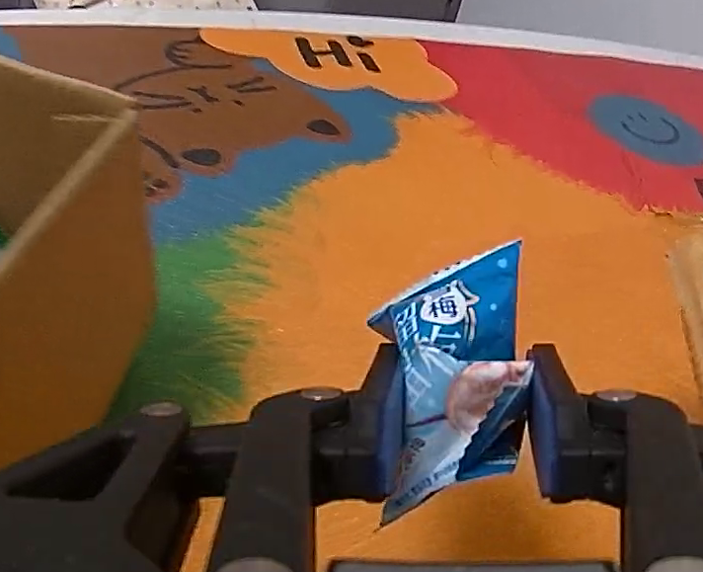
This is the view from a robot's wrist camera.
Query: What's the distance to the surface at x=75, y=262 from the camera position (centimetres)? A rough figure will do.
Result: It's about 18cm away.
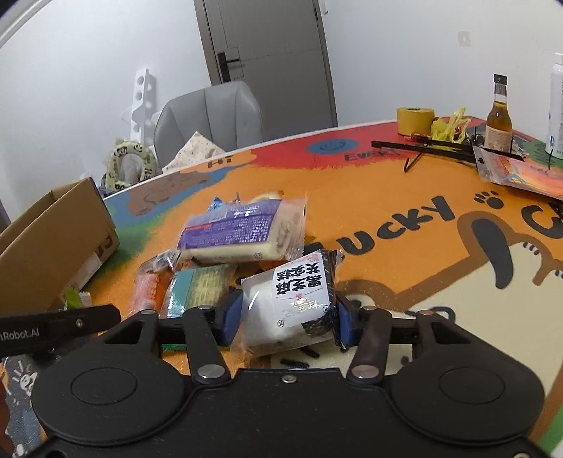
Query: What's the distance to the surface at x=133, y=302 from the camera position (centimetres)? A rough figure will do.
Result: It's about 18cm away.
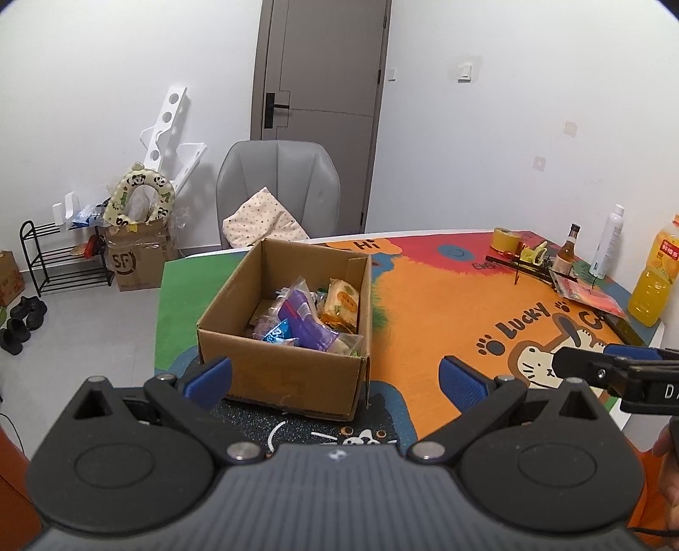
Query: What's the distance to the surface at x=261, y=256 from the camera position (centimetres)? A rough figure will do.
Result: It's about 44cm away.
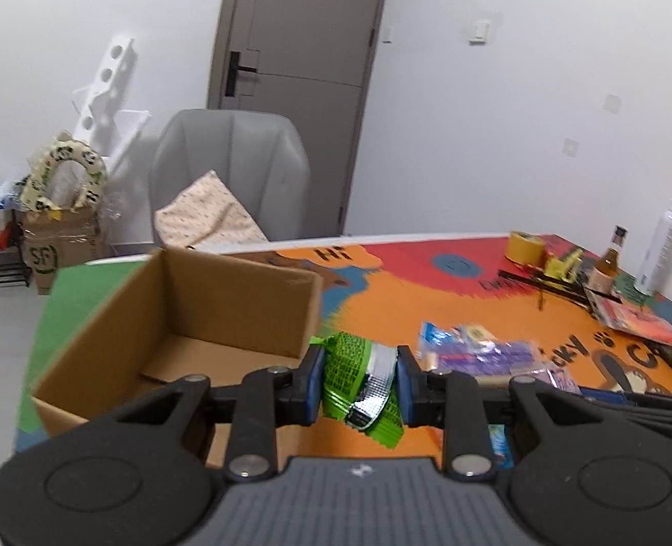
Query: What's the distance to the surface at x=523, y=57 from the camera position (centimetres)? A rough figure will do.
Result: It's about 105cm away.
